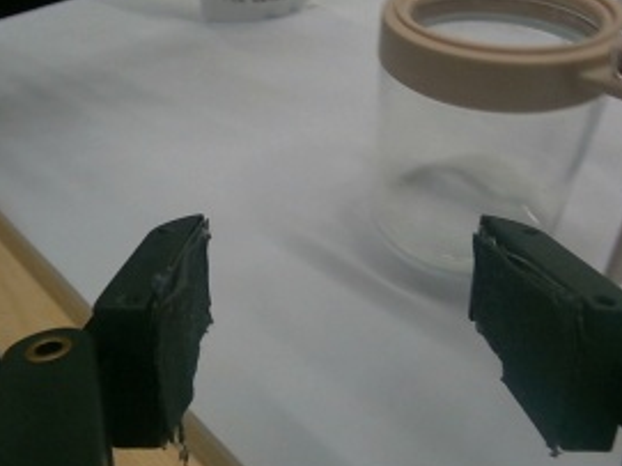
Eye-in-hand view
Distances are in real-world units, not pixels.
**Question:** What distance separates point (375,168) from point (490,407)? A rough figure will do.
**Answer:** It comes to 13 centimeters.

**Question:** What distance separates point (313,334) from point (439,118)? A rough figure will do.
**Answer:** It comes to 9 centimeters.

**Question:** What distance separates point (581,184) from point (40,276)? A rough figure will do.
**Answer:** It comes to 26 centimeters.

